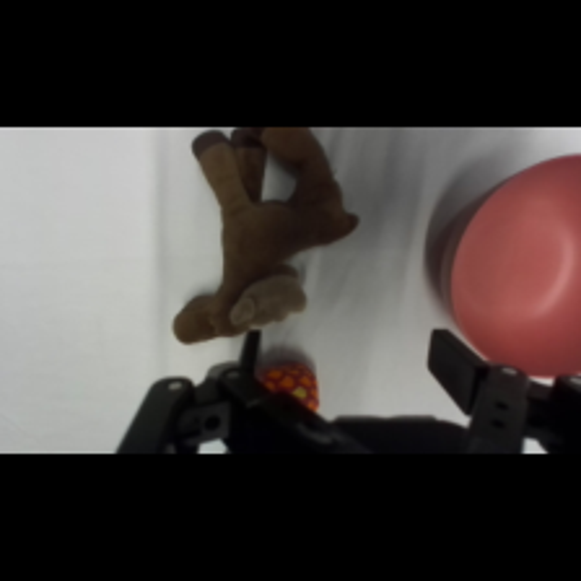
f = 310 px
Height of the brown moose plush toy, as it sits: 60 millimetres
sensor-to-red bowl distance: 295 millimetres
